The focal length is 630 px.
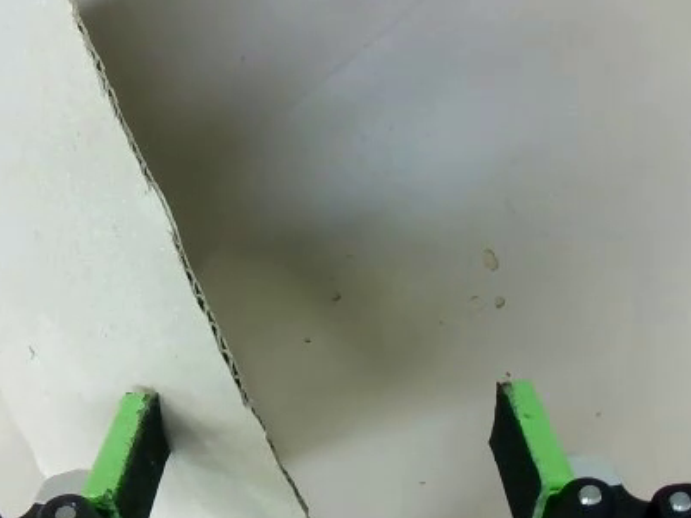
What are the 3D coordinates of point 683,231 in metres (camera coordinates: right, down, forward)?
(0.162, -0.012, 0.272)

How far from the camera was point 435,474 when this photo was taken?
30.4cm

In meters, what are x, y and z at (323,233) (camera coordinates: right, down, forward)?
(-0.010, -0.012, 0.289)

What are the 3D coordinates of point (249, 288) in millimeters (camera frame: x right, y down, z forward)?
(-46, 14, 297)

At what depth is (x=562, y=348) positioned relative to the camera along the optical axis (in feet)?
0.94

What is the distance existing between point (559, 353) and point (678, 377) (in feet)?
0.22

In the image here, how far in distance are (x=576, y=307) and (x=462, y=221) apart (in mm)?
69

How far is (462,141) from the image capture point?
0.28 meters

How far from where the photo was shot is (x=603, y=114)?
0.27 m

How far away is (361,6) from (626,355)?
0.682 ft

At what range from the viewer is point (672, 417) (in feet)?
0.94

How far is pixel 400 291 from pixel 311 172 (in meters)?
0.07

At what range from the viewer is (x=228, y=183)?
29.0 centimetres

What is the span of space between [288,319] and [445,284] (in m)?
0.08

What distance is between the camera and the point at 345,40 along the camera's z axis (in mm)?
273

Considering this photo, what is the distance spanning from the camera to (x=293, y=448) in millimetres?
309

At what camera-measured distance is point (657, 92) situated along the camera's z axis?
0.26 meters

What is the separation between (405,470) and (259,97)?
0.20 meters
